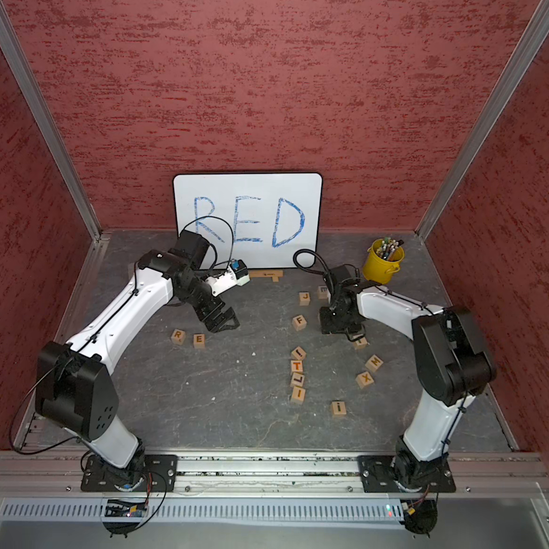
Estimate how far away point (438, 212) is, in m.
1.18
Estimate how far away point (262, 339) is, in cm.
96.7
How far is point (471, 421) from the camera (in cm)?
83.4
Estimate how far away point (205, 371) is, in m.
0.91
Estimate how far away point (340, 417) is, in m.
0.83
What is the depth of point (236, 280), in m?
0.74
